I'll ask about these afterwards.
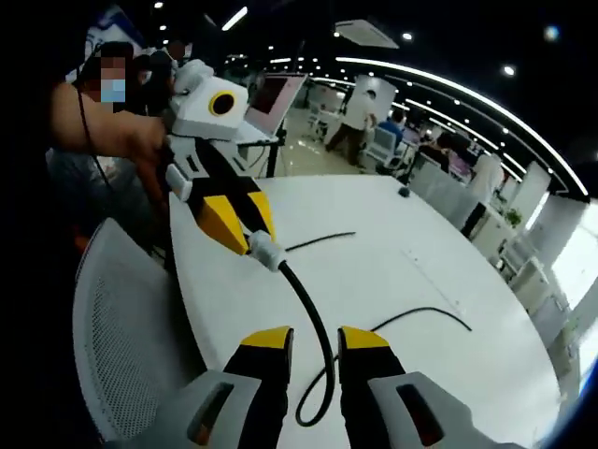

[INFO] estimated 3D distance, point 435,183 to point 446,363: 1.076 m
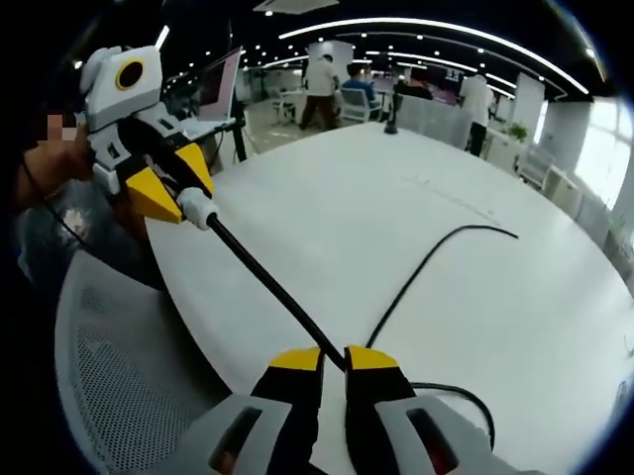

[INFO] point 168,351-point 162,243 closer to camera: point 168,351
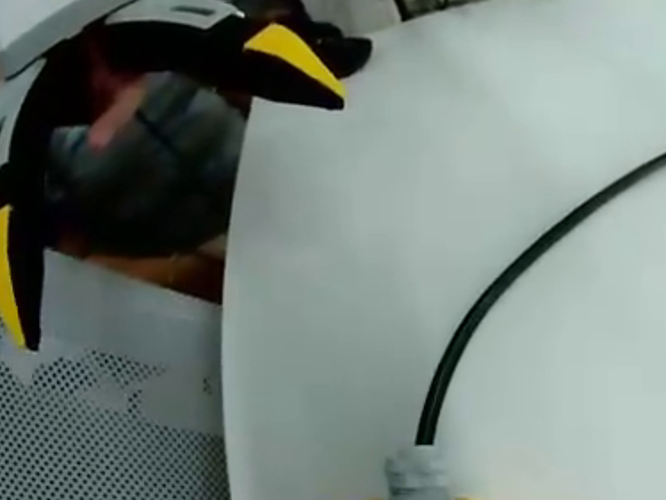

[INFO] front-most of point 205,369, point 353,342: point 353,342
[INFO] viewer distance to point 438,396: 0.129 m
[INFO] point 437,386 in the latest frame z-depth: 0.131 m
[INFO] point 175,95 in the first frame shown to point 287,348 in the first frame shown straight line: 0.233 m
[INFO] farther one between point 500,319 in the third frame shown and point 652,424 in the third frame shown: point 500,319 in the third frame shown
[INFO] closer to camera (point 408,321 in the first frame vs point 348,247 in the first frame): point 408,321 in the first frame
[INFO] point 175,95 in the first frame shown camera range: 0.129 m
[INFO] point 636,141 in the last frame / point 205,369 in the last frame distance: 0.287 m
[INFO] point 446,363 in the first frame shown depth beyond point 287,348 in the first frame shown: 0.215 m
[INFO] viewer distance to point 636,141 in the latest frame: 0.159 m
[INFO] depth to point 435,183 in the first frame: 1.034 m
